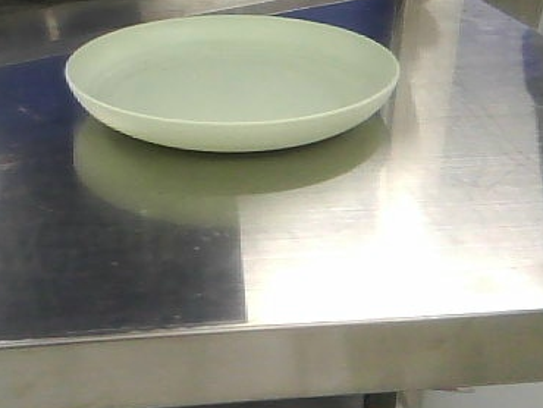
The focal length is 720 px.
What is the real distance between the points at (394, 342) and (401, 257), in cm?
4.6
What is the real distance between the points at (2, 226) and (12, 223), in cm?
0.5
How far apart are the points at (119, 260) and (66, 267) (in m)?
0.024
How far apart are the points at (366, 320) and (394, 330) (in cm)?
1.4
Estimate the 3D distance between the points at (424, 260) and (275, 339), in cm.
8.4
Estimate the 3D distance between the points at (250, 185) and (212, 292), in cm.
11.8
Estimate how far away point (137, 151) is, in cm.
44.1
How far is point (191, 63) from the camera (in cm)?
57.2
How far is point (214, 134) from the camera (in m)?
0.394
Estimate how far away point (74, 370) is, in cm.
28.7
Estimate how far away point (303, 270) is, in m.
0.319
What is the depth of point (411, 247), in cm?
33.7
